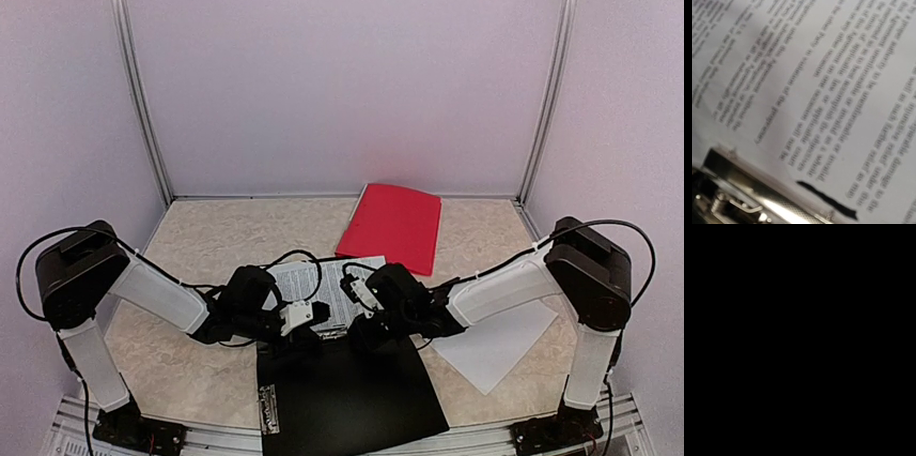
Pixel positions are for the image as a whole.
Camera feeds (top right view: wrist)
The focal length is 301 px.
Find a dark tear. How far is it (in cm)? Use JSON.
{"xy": [826, 199], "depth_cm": 11.2}
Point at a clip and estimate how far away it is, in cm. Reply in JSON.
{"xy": [789, 221], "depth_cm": 11.4}
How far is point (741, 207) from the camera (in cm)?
12.0
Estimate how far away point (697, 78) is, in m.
0.140
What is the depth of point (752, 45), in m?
0.134
